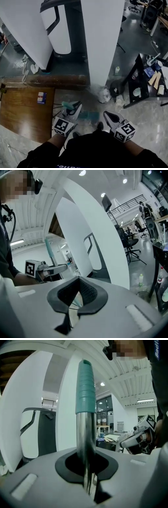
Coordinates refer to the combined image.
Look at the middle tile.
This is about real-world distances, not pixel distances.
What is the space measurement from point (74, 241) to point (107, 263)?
3.375ft

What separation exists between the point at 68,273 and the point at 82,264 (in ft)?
5.96

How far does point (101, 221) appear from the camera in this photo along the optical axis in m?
0.39

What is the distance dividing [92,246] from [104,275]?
695mm

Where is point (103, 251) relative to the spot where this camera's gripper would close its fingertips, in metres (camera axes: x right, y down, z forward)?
(0.206, -0.072, 0.369)

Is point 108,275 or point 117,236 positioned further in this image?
point 108,275

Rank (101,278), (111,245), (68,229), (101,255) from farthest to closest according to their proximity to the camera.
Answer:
(68,229) > (101,278) > (101,255) > (111,245)

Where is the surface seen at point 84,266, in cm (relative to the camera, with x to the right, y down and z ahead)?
(0.7, 35.0, 131.8)

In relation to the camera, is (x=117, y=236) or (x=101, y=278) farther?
(x=101, y=278)

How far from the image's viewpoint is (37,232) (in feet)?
5.81

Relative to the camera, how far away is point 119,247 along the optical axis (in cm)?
37.1

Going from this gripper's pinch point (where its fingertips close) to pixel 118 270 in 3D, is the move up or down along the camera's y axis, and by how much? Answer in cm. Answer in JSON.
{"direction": "down", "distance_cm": 11.3}

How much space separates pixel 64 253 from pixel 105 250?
4.78m

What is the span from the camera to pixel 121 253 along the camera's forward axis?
0.38 m

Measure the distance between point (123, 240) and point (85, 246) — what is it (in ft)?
4.04

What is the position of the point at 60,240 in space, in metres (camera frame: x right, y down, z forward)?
(-2.049, -1.206, 3.895)

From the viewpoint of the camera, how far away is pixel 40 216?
1.13 meters

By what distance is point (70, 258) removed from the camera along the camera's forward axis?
5.07m

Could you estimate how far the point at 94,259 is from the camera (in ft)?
3.59

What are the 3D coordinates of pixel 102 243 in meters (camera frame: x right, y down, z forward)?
(0.175, -0.094, 0.458)

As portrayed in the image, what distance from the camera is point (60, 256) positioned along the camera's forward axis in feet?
11.91

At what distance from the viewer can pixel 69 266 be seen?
4089 mm

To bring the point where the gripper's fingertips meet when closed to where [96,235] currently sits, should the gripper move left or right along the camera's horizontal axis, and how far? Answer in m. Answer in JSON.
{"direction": "right", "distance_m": 0.139}

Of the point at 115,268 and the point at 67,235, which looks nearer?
the point at 115,268

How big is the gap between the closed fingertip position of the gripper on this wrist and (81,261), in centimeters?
119.8

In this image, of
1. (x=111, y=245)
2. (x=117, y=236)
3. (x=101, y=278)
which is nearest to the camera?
(x=117, y=236)

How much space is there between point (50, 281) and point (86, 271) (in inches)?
48.04
